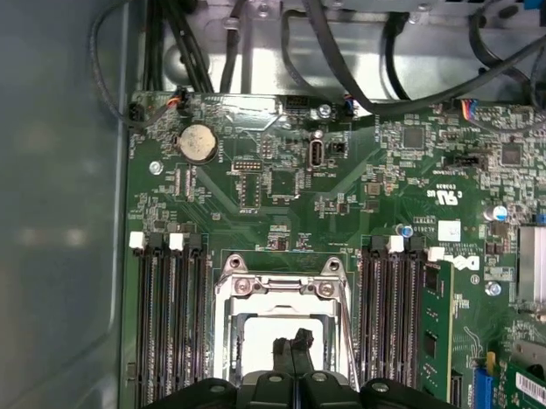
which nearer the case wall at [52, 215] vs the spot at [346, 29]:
the case wall at [52, 215]
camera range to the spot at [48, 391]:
0.134 metres
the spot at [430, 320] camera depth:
0.183 metres
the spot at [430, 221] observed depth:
0.202 metres
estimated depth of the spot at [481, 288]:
0.202 metres
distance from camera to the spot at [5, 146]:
0.109 metres
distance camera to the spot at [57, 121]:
0.136 metres
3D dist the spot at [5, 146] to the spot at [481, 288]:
0.238 metres
